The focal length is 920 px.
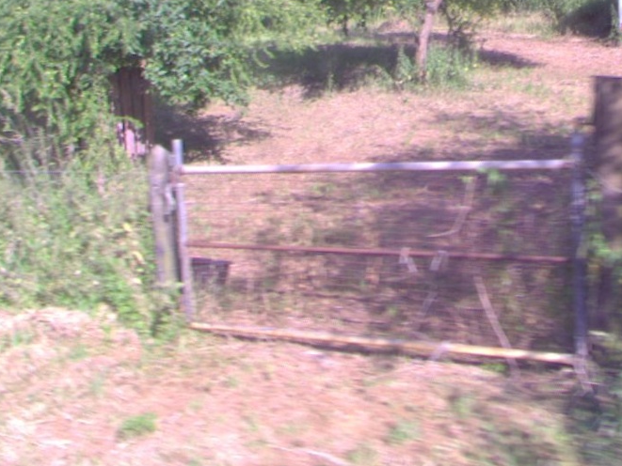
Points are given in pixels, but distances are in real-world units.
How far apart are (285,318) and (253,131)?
36.2ft

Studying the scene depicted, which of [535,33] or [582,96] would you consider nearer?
[582,96]

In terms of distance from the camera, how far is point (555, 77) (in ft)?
65.0

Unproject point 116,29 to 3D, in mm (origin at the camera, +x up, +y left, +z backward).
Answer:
(2480, 2384, -12114)

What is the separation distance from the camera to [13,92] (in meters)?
11.9

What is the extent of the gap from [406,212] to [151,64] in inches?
210

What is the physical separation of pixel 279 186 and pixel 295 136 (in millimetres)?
3662

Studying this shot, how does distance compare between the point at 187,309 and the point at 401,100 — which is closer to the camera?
the point at 187,309

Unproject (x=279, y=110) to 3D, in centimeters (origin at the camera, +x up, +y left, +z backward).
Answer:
(237, 59, -1886)

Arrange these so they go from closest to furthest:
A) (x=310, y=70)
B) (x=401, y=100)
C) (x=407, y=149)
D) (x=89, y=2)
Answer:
(x=89, y=2), (x=407, y=149), (x=401, y=100), (x=310, y=70)

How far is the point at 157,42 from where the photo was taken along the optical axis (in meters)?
13.8

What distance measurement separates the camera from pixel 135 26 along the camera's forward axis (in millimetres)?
12034

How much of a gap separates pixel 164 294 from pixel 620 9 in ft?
62.9

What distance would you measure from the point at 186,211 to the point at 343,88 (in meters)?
13.9

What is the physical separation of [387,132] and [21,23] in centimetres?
660

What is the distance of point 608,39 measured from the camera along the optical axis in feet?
74.7

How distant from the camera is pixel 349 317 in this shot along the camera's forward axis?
7.03m

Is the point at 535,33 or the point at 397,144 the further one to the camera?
the point at 535,33

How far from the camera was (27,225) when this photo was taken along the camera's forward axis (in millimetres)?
7535

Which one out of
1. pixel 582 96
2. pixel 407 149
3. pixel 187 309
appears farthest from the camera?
pixel 582 96

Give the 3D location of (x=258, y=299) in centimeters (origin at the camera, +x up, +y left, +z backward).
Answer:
(-50, 39, -773)

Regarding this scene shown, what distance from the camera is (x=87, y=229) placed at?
24.0 ft

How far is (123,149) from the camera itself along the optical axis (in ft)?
42.6
